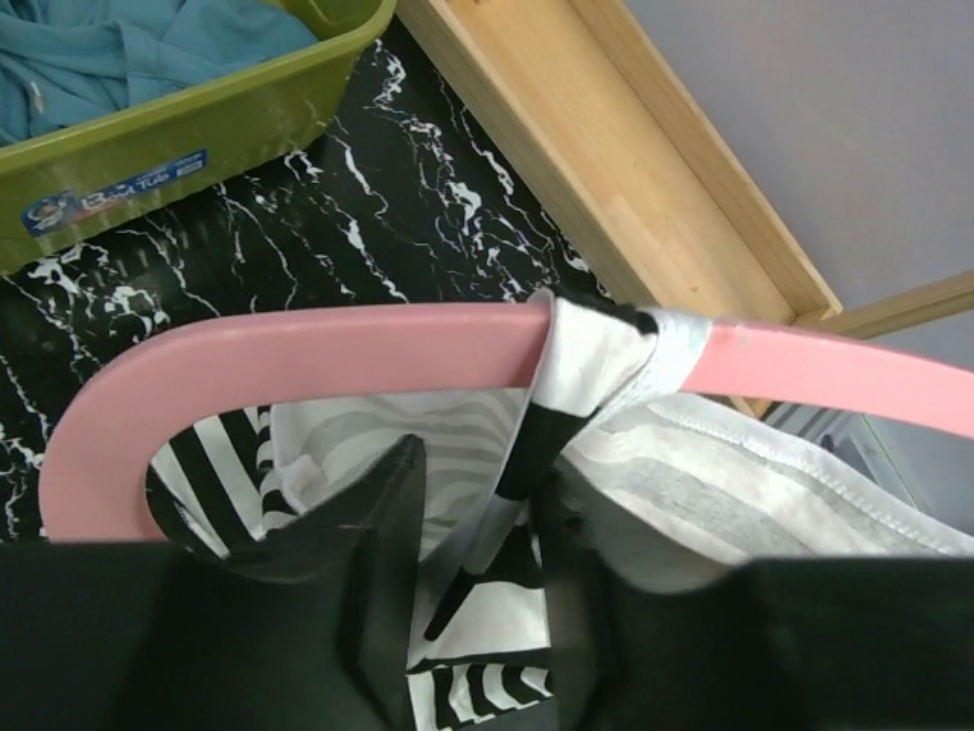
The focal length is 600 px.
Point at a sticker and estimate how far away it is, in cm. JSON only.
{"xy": [55, 212], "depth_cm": 36.7}
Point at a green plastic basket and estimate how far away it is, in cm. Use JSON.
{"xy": [79, 181], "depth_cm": 35.0}
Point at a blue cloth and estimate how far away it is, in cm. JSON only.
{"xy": [79, 60], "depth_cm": 40.2}
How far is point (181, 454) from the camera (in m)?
0.44
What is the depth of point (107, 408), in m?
0.10
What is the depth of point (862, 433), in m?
0.76
